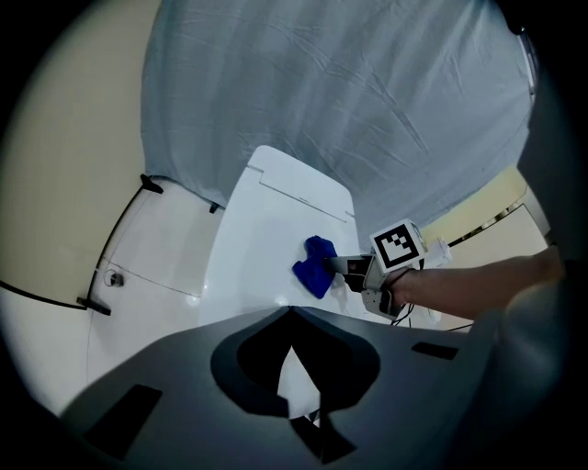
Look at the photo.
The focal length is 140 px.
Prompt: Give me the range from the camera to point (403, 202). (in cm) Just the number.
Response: 67.0

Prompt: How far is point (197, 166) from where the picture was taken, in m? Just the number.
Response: 0.583

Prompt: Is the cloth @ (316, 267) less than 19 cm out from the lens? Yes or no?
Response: No

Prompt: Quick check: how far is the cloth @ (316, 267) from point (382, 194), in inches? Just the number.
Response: 24.0

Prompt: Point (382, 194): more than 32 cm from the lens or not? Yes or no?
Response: Yes

